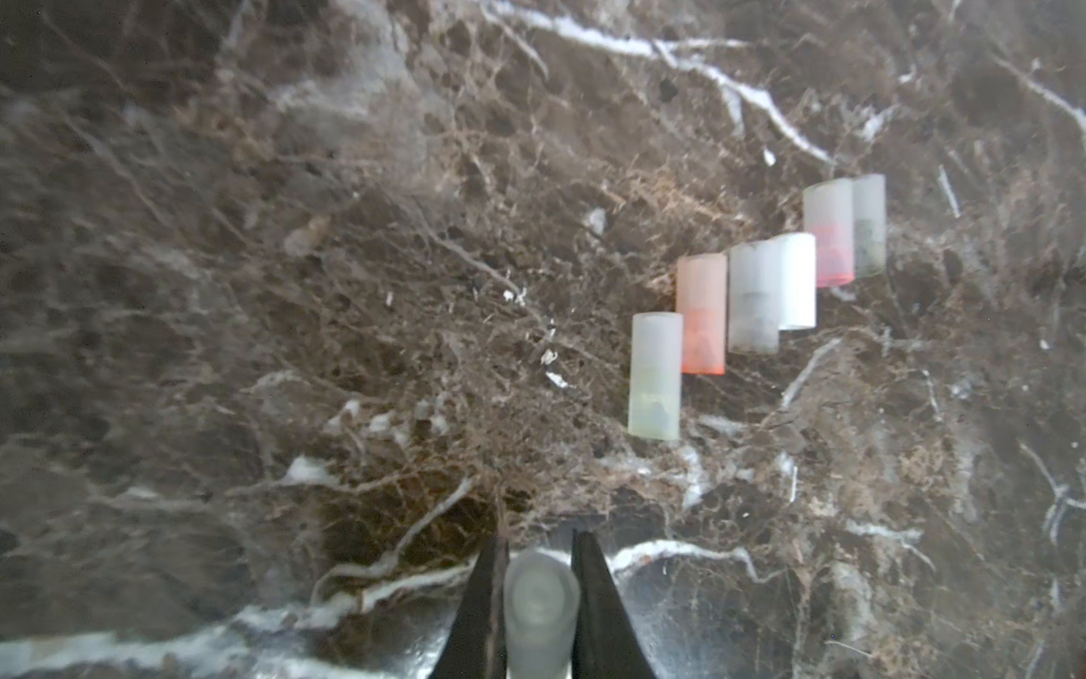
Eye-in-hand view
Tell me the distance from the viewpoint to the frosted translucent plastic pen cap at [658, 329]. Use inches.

5 inches

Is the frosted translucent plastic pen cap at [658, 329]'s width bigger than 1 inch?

No

